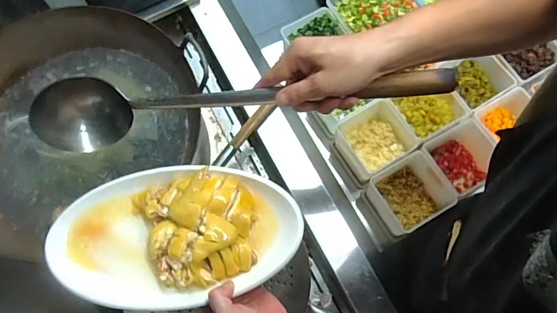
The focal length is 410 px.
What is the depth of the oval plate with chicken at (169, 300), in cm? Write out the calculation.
Endpoints: (44, 240), (302, 240)
Physical size ≈ 34.3 cm
Size in the image = 302 − 44 = 258 px
Depth = focal length × physical size / size in the image = 410 × 34.3 / 258 = 54.5 cm
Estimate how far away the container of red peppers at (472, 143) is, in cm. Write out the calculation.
Endpoints: (439, 134), (480, 188)
Physical size ≈ 13.0 cm
Size in the image = √((480 − 439)² + (188 − 134)²) = 68 px
Depth = focal length × physical size / size in the image = 410 × 13.0 / 68 = 78.4 cm
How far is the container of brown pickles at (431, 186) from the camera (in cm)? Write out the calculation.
Endpoints: (377, 214), (442, 172)
Physical size ≈ 14.4 cm
Size in the image = √((442 − 377)² + (214 − 172)²) = 77 px
Depth = focal length × physical size / size in the image = 410 × 14.4 / 77 = 76.7 cm
